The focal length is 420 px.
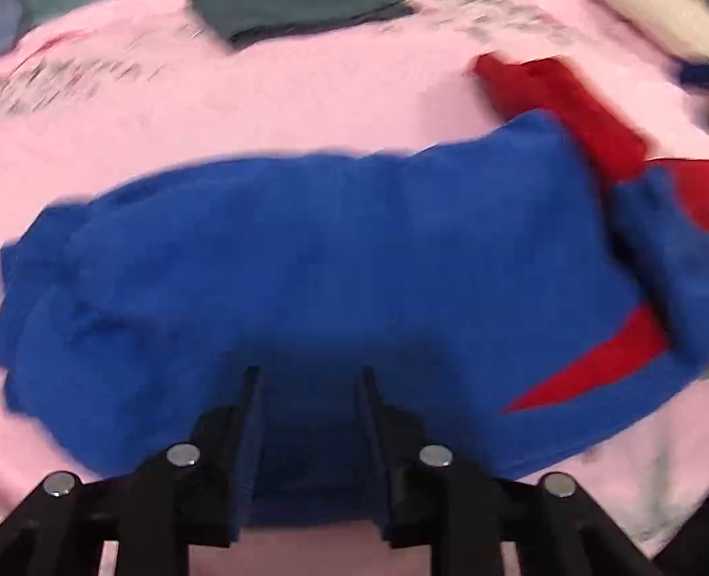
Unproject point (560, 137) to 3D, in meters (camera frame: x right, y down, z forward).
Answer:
(0.123, -0.086, 0.212)

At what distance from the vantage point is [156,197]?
17.1 cm

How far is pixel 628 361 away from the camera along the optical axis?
0.519 ft

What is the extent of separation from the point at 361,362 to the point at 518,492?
8.8 cm

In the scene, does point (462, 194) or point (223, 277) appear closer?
point (223, 277)

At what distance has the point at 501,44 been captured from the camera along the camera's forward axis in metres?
0.411

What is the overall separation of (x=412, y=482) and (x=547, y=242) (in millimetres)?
153

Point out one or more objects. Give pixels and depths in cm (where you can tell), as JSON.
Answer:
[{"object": "folded dark green garment", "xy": [300, 9], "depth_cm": 39.5}, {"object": "white pillow", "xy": [653, 5]}]

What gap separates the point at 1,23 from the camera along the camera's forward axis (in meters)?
0.337

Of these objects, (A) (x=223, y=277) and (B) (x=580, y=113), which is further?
(B) (x=580, y=113)

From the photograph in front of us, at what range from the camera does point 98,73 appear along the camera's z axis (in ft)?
1.141

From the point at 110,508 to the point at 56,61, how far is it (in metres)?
0.565

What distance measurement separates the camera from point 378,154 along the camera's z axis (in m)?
0.216

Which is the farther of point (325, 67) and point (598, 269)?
point (325, 67)

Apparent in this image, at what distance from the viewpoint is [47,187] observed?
241 millimetres

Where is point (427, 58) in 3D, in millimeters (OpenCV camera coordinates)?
(78, -226, 365)

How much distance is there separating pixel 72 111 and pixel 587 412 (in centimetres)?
45.2

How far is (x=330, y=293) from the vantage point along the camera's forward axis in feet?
0.553
